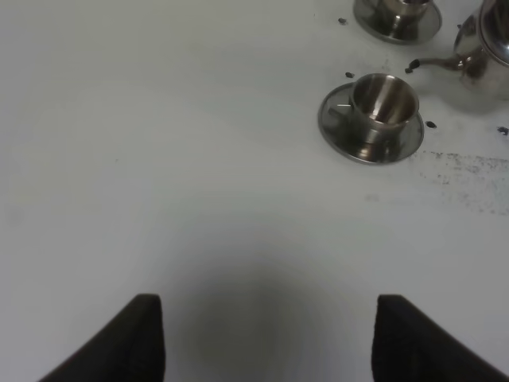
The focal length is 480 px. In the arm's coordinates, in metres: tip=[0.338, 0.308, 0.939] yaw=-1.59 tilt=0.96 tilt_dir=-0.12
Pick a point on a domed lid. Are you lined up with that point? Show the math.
Domed lid: pixel (494, 17)
Where the gripper would land, going straight down: below the picture
Error right in the picture ≈ 0.192 m
Error up in the picture ≈ 0.262 m
Picture right, in the arm's axes = (cos(yaw), sin(yaw)) = (cos(-1.59), sin(-1.59)) = (-0.019, -1.000)
Picture up, in the arm's axes = (-sin(yaw), cos(yaw)) = (1.000, -0.019)
Move = error right * picture right + error up * picture up = 0.192 * (-0.019, -1.000) + 0.262 * (1.000, -0.019) = (0.258, -0.197) m
New position = tip + move = (0.338, 0.308) + (0.258, -0.197) = (0.596, 0.111) m
Distance to move = sqrt(0.258^2 + (-0.197)^2) = 0.325 m
Lined up (within 0.02 m)? 0.325 >= 0.02, so no
